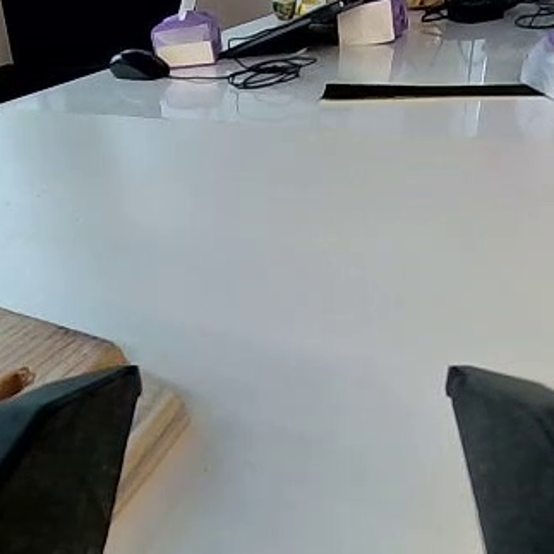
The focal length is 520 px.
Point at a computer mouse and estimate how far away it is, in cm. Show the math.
Position in the image: (138, 64)
Endpoints: (108, 65), (167, 65)
Span in pixels = 167 − 108 = 59 px
Actual span ≈ 9.2 cm
Depth = focal length × actual span ÷ span in pixels = 520 × 9.2 ÷ 59 = 81.1 cm
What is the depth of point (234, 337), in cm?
26.7
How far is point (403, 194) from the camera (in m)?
0.390
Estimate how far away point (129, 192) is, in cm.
44.0
